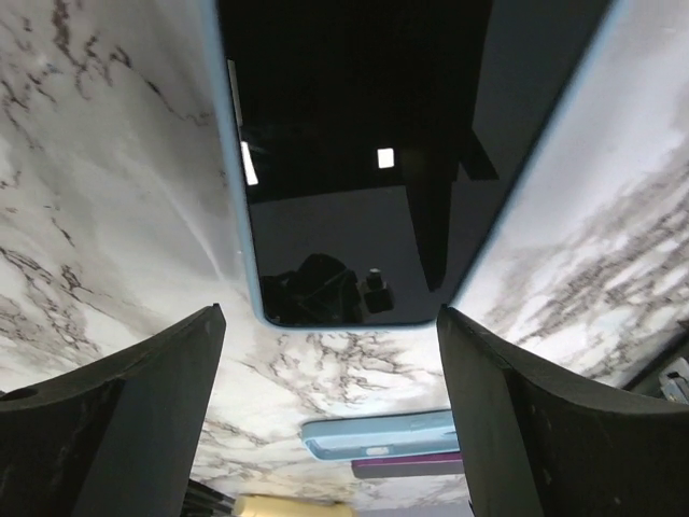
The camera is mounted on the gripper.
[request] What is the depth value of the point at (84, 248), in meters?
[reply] about 0.138 metres
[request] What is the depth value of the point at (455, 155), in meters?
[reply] about 0.099 metres
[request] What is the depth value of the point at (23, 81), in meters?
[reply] about 0.092 metres
